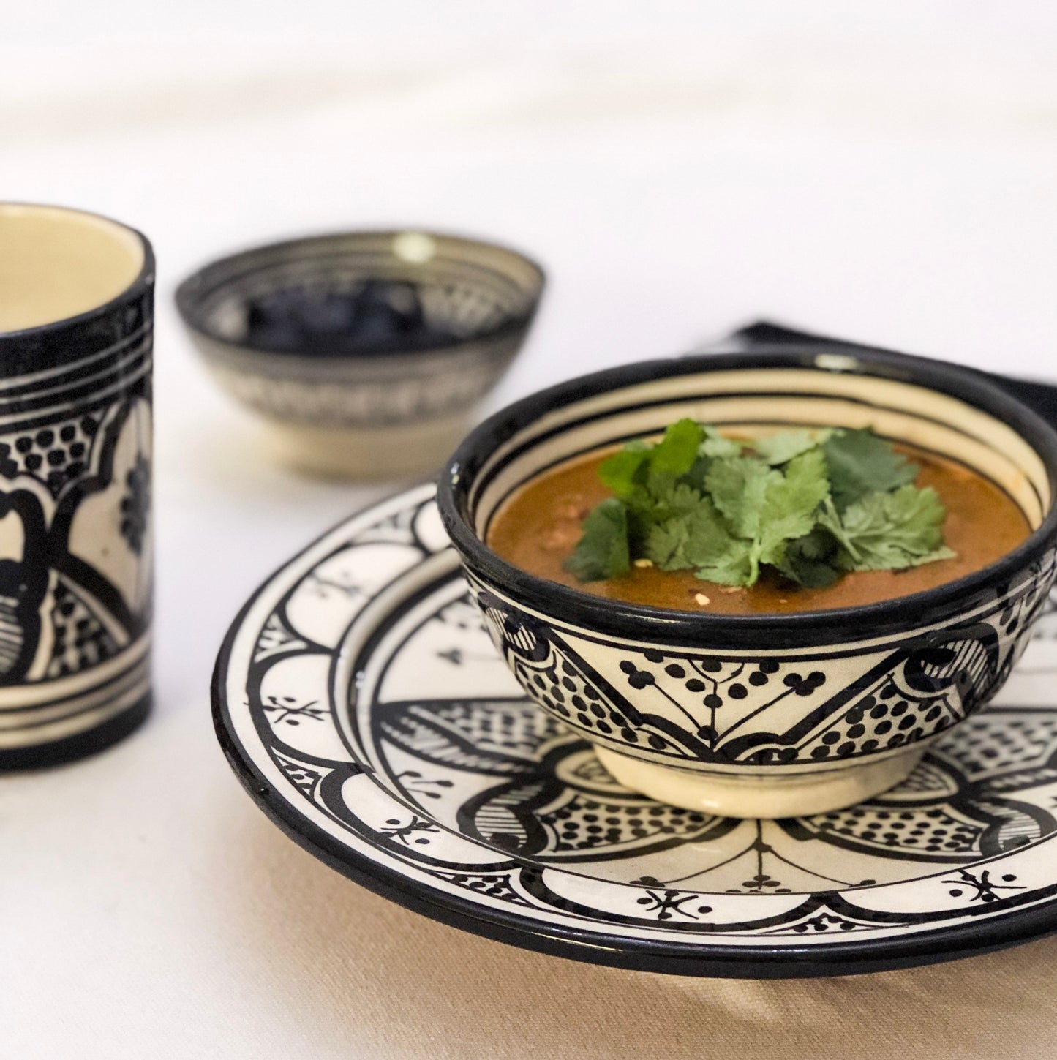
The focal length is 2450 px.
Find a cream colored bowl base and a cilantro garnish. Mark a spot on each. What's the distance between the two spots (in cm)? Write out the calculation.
Cream colored bowl base: at (760, 790), depth ≈ 53.0 cm
Cilantro garnish: at (759, 509), depth ≈ 53.9 cm
Difference in the image plane ≈ 6.1 cm
Depth difference = 53.9 − 53.0 = 0.9 cm
Straight-line distance = √(difference in the image plane² + depth difference²) = √(6.1² + 0.9²) = 6.2 cm
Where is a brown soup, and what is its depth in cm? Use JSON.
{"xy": [581, 489], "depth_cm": 58.1}
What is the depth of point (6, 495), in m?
0.552
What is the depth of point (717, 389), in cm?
59.7
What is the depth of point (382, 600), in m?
0.594
